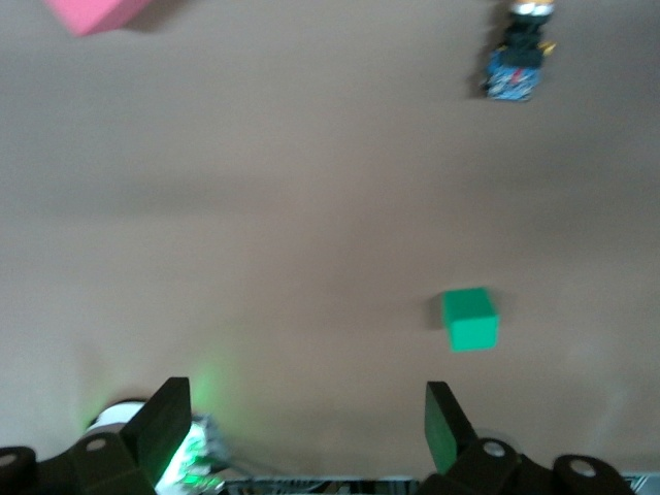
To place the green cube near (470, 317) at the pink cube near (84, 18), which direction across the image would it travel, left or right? left
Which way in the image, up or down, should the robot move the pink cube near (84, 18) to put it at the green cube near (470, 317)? down
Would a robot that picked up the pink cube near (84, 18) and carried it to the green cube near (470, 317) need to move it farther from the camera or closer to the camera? farther
